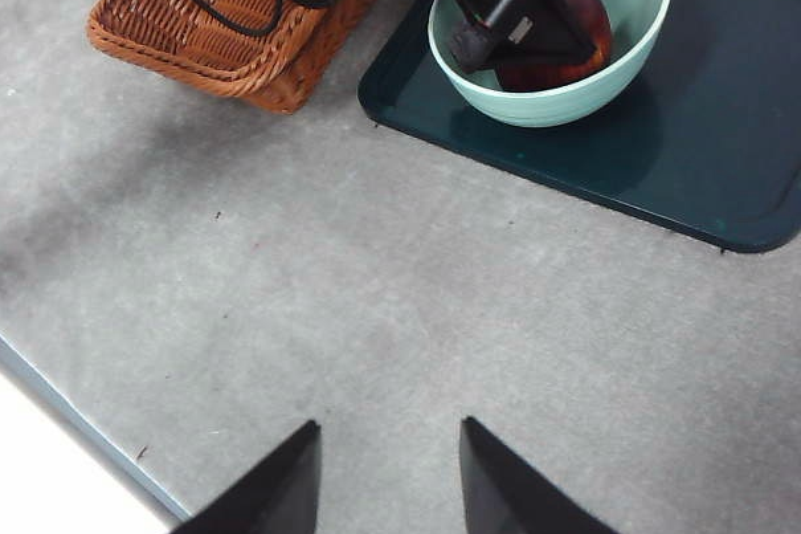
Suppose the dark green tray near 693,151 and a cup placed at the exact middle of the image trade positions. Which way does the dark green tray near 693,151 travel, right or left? left
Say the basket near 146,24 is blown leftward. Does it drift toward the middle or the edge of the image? the edge
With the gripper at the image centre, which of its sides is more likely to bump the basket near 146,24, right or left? left
